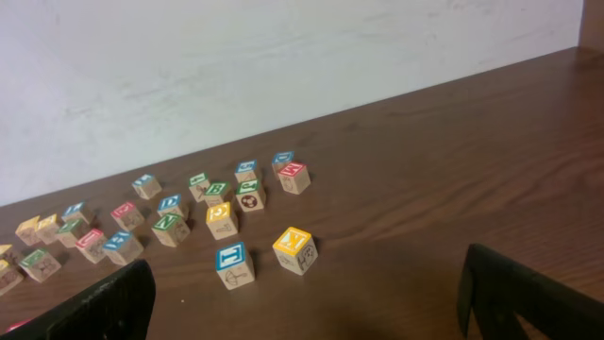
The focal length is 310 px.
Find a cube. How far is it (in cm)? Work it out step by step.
Location: (294, 248)
Endpoints: (281, 235), (310, 265)
Apparent size = √((310 − 281)² + (265 − 235)²) = 42 px
Actual size ≈ 4.1 cm
Depth = focal length × actual size ÷ apparent size = 310 × 4.1 ÷ 42 = 30.3 cm
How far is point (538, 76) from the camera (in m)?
0.528
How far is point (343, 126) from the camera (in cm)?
55.4
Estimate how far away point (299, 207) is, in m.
0.392
